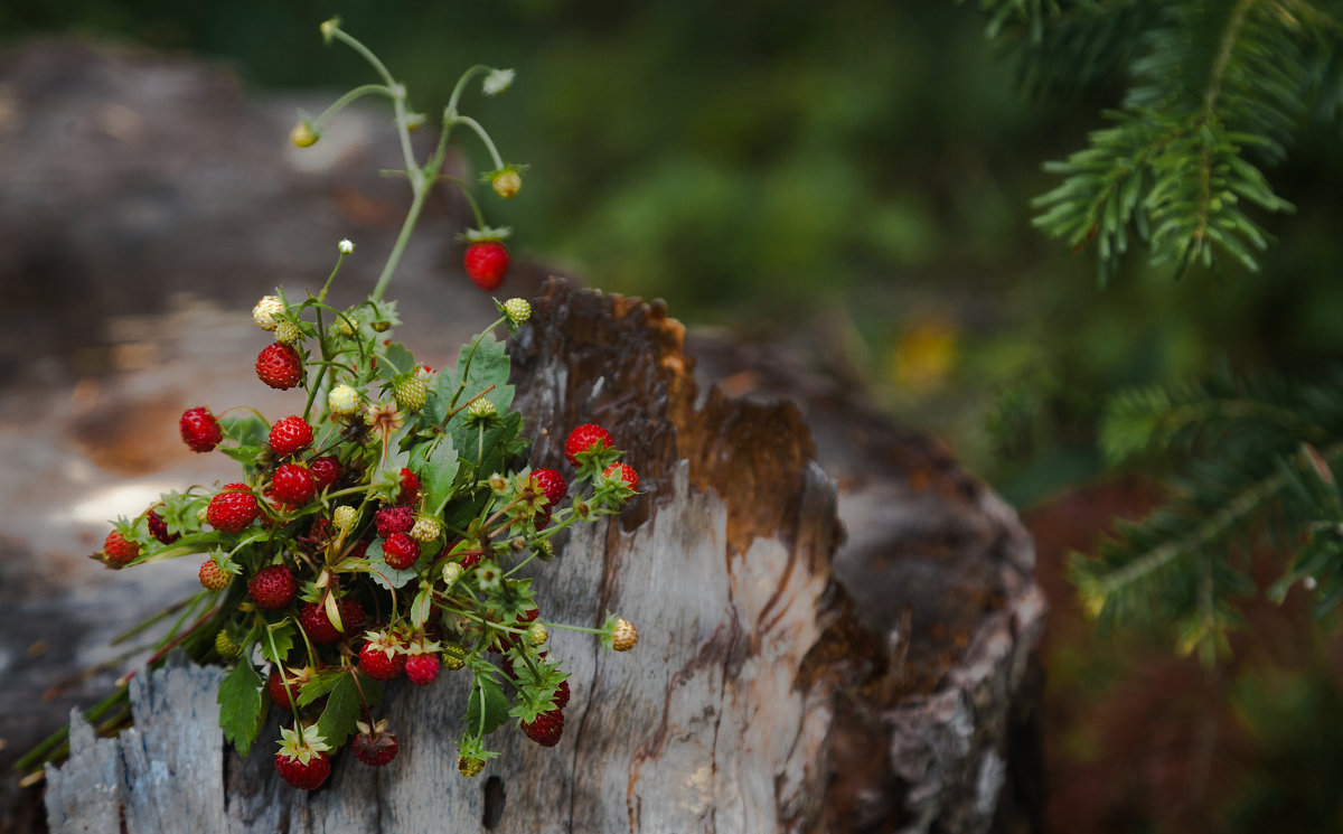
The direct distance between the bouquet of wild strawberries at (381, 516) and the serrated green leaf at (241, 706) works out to 0.061 metres.
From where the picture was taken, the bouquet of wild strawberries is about 0.269 metres away.
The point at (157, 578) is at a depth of 0.416 metres.
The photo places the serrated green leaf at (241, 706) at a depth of 0.282 metres.
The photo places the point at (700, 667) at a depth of 0.314 metres.
